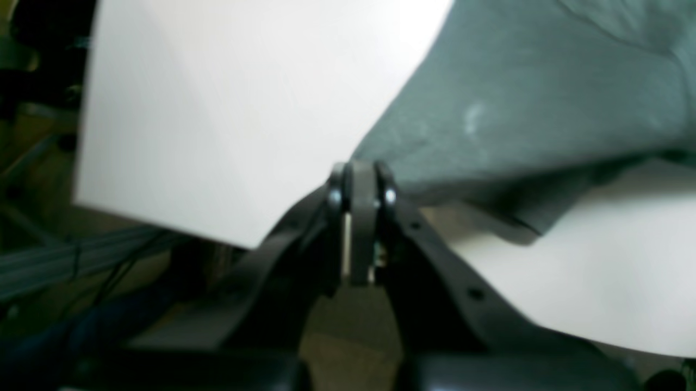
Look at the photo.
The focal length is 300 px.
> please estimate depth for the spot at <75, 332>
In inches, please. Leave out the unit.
26.5
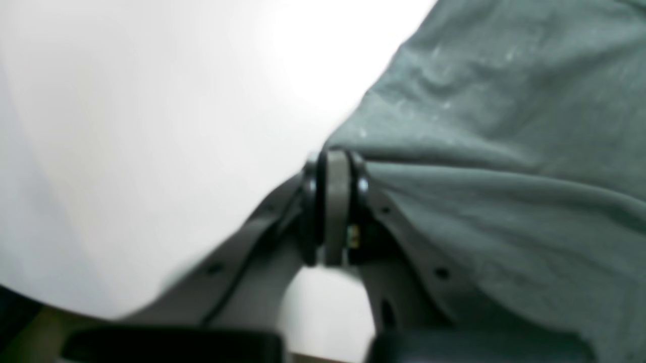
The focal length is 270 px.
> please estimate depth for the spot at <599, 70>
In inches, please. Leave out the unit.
7.1
